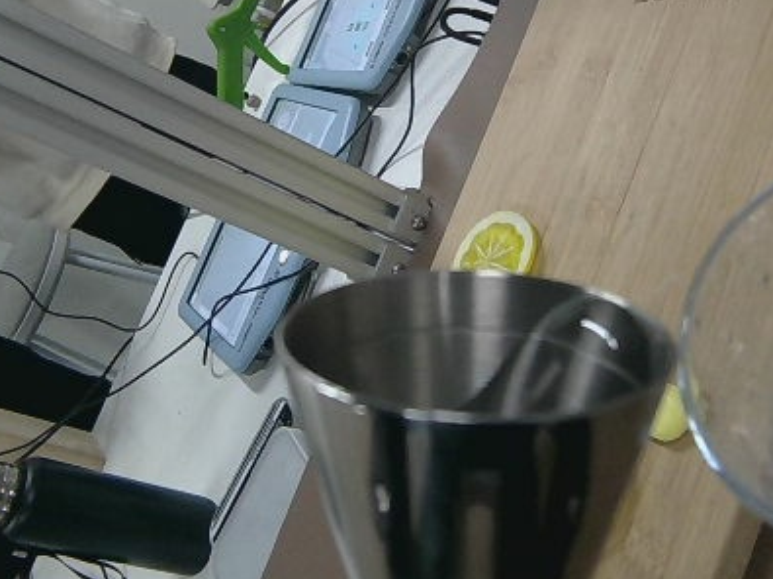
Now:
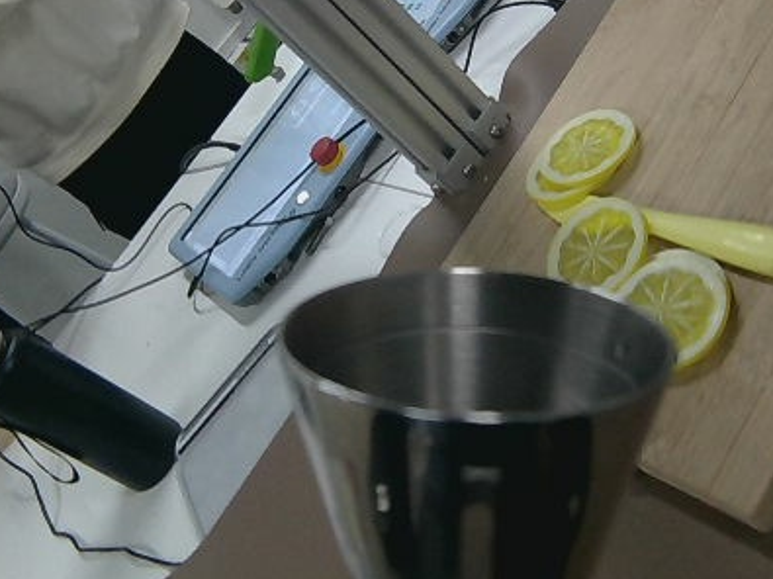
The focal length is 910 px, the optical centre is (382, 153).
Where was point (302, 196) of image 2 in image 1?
[283, 256]
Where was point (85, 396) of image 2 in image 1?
[111, 505]
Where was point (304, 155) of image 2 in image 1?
hidden
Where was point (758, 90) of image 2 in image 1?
[646, 193]
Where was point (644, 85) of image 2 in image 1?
[544, 177]
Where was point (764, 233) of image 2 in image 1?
hidden
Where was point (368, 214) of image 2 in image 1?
hidden
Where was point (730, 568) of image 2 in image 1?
out of view
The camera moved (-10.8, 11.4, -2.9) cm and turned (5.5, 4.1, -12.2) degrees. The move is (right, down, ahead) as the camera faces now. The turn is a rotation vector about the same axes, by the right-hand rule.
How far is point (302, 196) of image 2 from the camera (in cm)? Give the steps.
Match in image 1: (283, 256)
Lens distortion: small
With the camera's turn undone = (283, 256) rotated by (-5.5, -4.1, 12.2) degrees = (185, 316)
Parallax in y = 316 - 196 = 120 px
Pixels from centre = 316 - 153 = 163 px
Depth = (focal length * move down - pixels from centre * move ahead) / parallax = (910 * 11.4 - 163 * (-2.9)) / 120 = (10374 - (-472.7)) / 120 = 10846.7 / 120 = 90.4 cm
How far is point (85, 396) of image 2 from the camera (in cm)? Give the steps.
Match in image 1: (111, 505)
Lens distortion: small
With the camera's turn undone = (111, 505) rotated by (-5.5, -4.1, 12.2) degrees = (-57, 542)
Parallax in y = 542 - 396 = 146 px
Pixels from centre = 542 - 153 = 389 px
Depth = (focal length * move down - pixels from centre * move ahead) / parallax = (910 * 11.4 - 389 * (-2.9)) / 146 = (10374 - (-1128.1)) / 146 = 11502.1 / 146 = 78.8 cm
